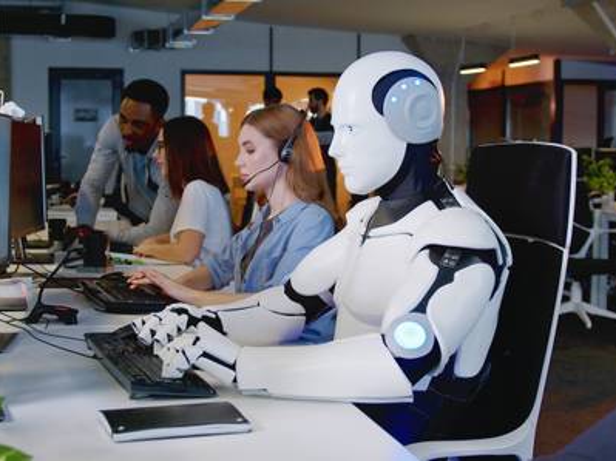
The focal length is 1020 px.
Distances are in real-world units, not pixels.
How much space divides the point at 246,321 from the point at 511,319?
1.90 ft

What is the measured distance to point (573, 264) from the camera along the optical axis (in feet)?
23.1

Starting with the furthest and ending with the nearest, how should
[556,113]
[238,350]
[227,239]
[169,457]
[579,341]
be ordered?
[556,113] > [579,341] > [227,239] > [238,350] > [169,457]

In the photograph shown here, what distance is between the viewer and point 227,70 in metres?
15.3

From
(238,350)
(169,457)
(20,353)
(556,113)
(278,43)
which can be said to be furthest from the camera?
(556,113)

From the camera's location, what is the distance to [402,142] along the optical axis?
1985 mm

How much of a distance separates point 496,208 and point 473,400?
0.48 metres

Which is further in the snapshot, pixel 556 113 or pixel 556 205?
pixel 556 113

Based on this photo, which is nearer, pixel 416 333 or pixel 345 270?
pixel 416 333

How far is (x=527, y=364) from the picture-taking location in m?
2.16

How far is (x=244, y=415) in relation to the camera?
155 cm

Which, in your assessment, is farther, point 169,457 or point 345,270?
point 345,270

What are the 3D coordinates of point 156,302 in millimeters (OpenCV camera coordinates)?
(-394, 189, 2645)

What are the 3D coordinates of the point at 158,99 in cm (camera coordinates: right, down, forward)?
(-77, -67, 520)

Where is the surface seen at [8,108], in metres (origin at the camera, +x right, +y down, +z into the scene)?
(-0.95, -0.39, 3.22)

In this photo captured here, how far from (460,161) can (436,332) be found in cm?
1551

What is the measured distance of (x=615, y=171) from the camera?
391 inches

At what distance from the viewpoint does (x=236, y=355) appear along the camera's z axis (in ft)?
5.57

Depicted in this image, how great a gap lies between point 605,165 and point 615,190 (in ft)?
1.24

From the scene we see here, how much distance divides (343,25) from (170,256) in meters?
11.5

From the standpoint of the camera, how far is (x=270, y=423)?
1.52m

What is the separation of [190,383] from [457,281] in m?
0.49

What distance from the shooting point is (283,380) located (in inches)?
66.0
